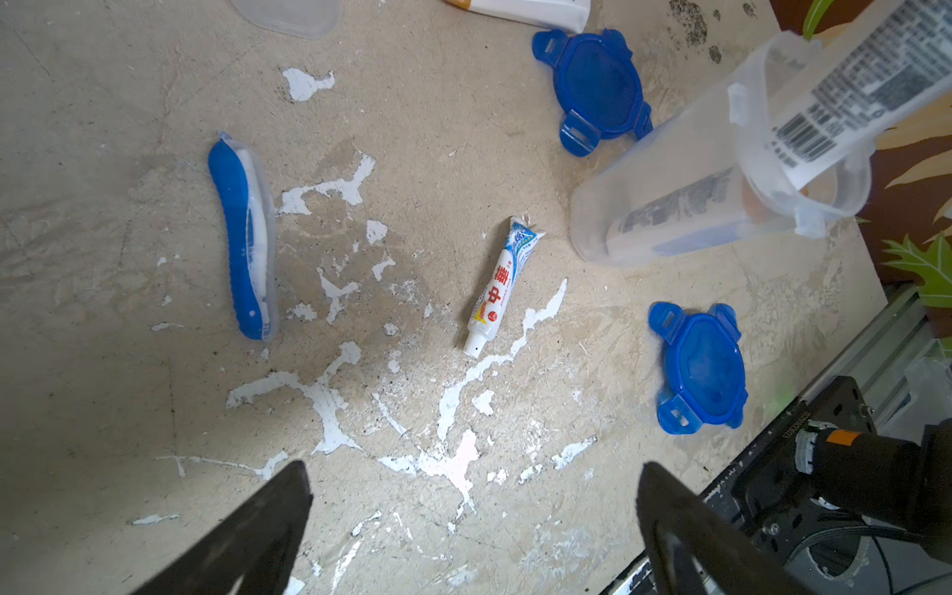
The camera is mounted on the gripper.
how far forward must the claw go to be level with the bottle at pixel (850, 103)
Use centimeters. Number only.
7.6

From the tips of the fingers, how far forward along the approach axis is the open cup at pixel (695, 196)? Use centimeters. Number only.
10.5

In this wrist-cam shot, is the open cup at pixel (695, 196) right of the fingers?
yes

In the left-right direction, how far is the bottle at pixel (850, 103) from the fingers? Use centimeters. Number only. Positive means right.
+13.8

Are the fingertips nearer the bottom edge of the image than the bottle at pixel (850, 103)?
yes

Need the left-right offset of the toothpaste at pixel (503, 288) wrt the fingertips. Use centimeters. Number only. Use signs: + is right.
+1.9

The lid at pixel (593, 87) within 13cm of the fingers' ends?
no

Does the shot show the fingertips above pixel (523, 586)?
yes

